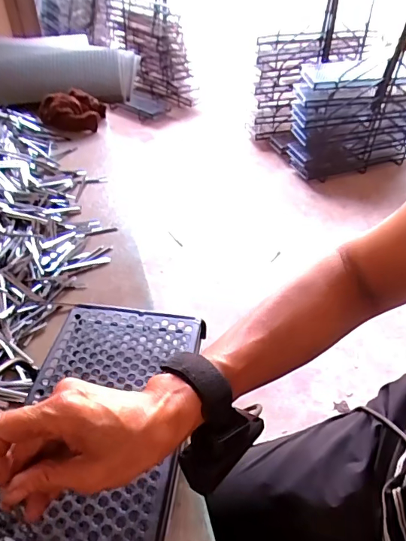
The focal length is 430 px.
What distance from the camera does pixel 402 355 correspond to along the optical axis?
113.5 cm

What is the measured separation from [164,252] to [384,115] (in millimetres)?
1054

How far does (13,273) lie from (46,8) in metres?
2.084

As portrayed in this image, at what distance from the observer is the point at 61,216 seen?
2.215 ft

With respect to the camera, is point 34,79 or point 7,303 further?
point 34,79

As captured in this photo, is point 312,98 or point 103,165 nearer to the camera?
point 103,165

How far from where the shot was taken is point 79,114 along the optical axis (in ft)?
2.795

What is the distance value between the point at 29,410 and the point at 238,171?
63.59 inches

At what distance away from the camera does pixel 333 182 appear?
1.768 m

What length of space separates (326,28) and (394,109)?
45.2 centimetres

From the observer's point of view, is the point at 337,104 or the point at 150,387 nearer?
the point at 150,387

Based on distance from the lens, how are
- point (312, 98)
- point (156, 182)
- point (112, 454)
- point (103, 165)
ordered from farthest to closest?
point (156, 182) → point (312, 98) → point (103, 165) → point (112, 454)

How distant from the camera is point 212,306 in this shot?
4.311ft

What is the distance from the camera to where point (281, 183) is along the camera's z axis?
174.5 cm

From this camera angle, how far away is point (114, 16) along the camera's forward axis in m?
1.848

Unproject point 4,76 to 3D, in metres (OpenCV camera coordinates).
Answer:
(-0.464, -0.455, 1.004)

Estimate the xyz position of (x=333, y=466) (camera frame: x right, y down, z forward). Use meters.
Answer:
(0.133, 0.201, 0.439)

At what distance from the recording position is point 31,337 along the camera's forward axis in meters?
0.519

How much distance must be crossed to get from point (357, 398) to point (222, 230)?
749 mm

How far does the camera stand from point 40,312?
543mm

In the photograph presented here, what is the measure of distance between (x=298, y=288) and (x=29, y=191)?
515 millimetres

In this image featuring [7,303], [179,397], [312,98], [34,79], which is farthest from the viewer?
[312,98]

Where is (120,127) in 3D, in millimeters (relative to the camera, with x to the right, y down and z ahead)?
(-370, -643, 1926)
